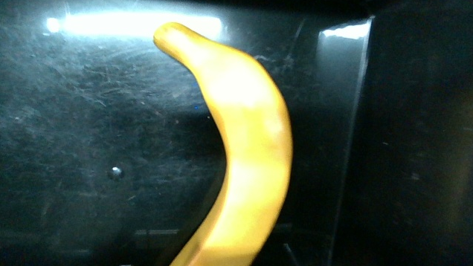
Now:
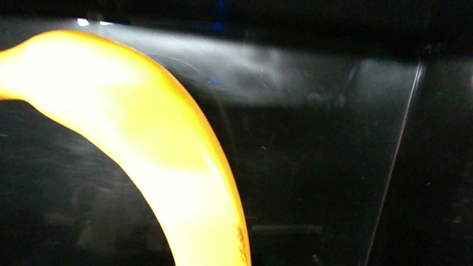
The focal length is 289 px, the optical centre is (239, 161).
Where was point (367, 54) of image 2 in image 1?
[312, 8]
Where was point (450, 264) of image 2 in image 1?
[409, 226]
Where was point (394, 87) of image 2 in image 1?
[345, 44]
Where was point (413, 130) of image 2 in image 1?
[367, 88]
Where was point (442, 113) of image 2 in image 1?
[392, 63]
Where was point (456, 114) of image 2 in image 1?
[405, 62]
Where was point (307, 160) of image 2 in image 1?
hidden
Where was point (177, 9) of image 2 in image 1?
out of view
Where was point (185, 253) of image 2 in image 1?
moved
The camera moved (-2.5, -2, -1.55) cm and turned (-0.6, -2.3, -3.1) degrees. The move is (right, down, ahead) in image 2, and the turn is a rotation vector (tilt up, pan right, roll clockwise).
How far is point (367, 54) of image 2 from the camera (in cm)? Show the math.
In image 1: (312, 8)
Lens distortion: small
Corrected for the turn = (312, 8) rotated by (0.6, 2.3, 3.1) degrees = (333, 7)
Shift in y = 7 - 54 = -47 px
Pixels from centre = 7 - 161 = -154 px
Depth = (focal length × move down - pixels from centre × move ahead) / shift = (289 × (-2) - (-154) × (-1.55)) / (-47) = (-578 - 238.7) / (-47) = -816.7 / (-47) = 17.4 cm
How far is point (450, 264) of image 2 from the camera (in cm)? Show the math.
In image 1: (409, 226)
Lens distortion: small
Corrected for the turn = (409, 226) rotated by (0.6, 2.3, 3.1) degrees = (421, 234)
Shift in y = 234 - 264 = -30 px
Pixels from centre = 234 - 161 = 73 px
Depth = (focal length × move down - pixels from centre × move ahead) / shift = (289 × (-2) - 73 × (-1.55)) / (-30) = (-578 - (-113.15)) / (-30) = -464.85 / (-30) = 15.5 cm
